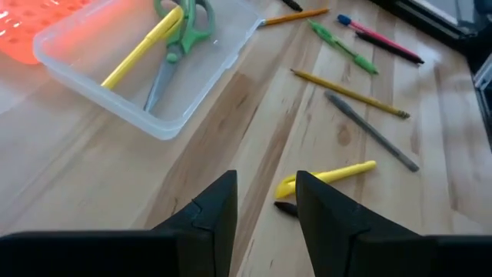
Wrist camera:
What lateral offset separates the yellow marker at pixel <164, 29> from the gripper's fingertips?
The lateral move that lines the hand up with the yellow marker at pixel <164, 29> is 100 millimeters left.
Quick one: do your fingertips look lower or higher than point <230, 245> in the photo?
In the photo, the fingertips appear higher than point <230, 245>.
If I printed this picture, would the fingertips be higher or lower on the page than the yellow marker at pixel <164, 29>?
In the picture, the fingertips appear lower than the yellow marker at pixel <164, 29>.
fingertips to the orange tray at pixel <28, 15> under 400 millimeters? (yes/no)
Yes.
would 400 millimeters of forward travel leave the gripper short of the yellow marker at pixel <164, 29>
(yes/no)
No.
